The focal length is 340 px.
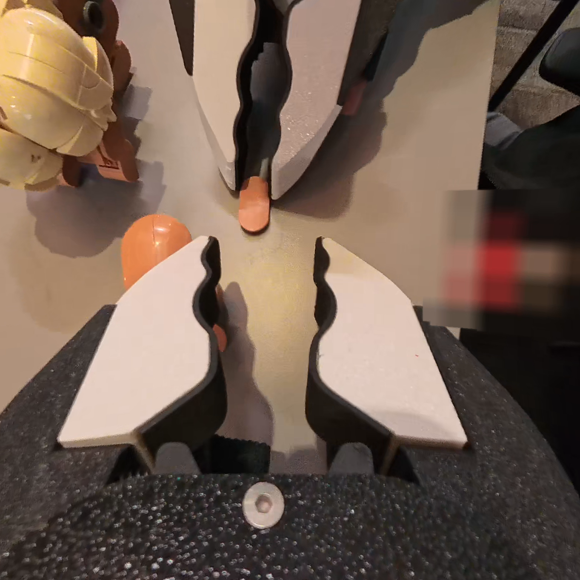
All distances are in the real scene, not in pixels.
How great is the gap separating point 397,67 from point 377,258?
12.4 cm

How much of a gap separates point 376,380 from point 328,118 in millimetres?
119

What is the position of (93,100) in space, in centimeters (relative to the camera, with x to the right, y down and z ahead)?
(-7.8, -7.5, 12.7)

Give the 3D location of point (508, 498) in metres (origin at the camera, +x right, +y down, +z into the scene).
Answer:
(0.034, 0.032, 0.058)

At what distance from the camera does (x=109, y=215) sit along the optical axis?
7.24 inches

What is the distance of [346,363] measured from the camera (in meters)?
0.078

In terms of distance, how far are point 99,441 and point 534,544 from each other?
2.73 inches

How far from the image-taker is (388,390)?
73 millimetres

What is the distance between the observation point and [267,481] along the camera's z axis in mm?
53

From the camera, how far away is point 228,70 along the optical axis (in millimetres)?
143

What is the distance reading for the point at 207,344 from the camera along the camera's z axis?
0.260ft

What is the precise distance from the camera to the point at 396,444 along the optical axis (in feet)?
0.211

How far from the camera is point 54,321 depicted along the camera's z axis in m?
0.170

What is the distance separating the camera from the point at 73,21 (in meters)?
0.143

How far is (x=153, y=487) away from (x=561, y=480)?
0.065m

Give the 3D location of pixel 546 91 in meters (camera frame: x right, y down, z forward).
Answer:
(0.808, -0.639, 1.119)
